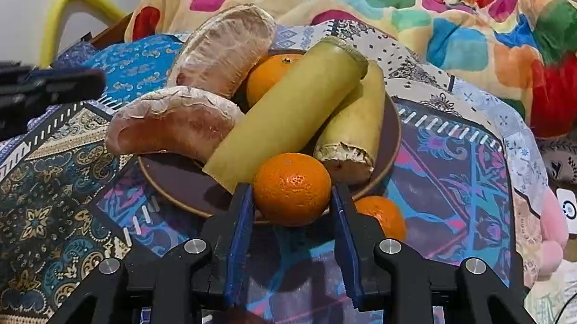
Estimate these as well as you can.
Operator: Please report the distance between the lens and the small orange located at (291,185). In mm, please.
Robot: 110 millimetres
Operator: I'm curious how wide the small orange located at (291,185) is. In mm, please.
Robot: 31 millimetres
